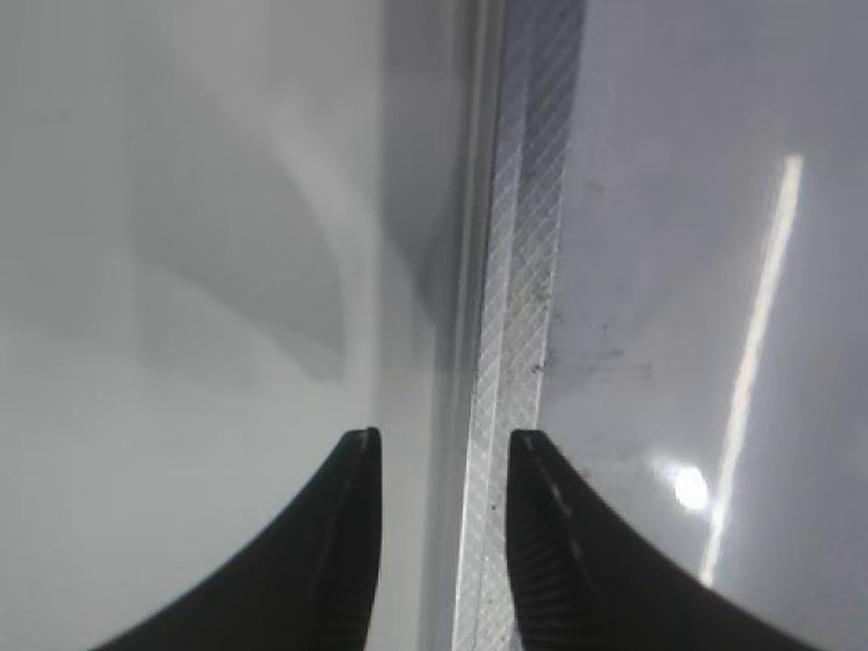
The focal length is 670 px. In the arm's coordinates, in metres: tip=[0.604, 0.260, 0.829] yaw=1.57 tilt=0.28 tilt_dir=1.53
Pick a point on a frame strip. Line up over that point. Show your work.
Frame strip: pixel (521, 271)
Spot straight below the gripper: (417, 431)
Offset right in the picture ≈ 0.020 m
Offset up in the picture ≈ 0.035 m
Picture right, in the arm's axes = (cos(yaw), sin(yaw)) = (cos(1.57), sin(1.57)) = (0.001, 1.000)
Picture up, in the arm's axes = (-sin(yaw), cos(yaw)) = (-1.000, 0.001)
Move = offset right × picture right + offset up × picture up = 0.020 × (0.001, 1.000) + 0.035 × (-1.000, 0.001) = (-0.035, 0.020) m
Target = tip + move = (0.604, 0.260) + (-0.035, 0.020) = (0.569, 0.280) m
Length of the move = √((-0.035)² + 0.020²) = 0.040 m
Lined up before moving (within 0.02 m)? 0.040 ≥ 0.02, so no
